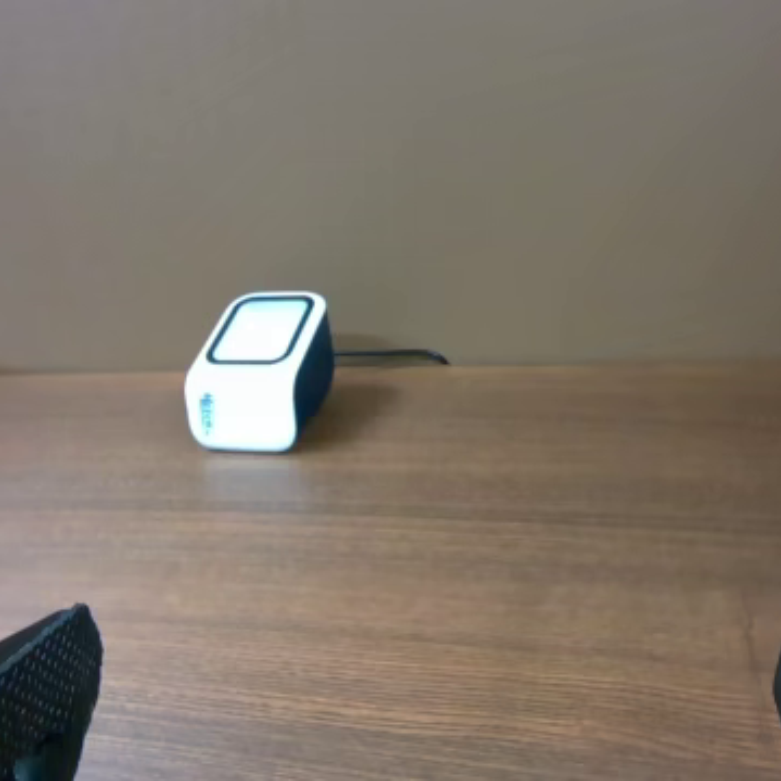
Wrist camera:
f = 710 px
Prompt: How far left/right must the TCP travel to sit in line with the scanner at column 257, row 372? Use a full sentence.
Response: The lateral shift required before the jaws line up with the scanner at column 257, row 372 is 135 mm left.

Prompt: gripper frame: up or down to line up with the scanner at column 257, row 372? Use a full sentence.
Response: In gripper coordinates, pointing straight at the scanner at column 257, row 372 requires the gripper to move down.

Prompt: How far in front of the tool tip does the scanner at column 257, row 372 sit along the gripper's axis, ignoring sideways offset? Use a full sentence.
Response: Ignoring sideways offset, the scanner at column 257, row 372 is ahead of the fingertips along the gripper's pointing direction by 400 mm.

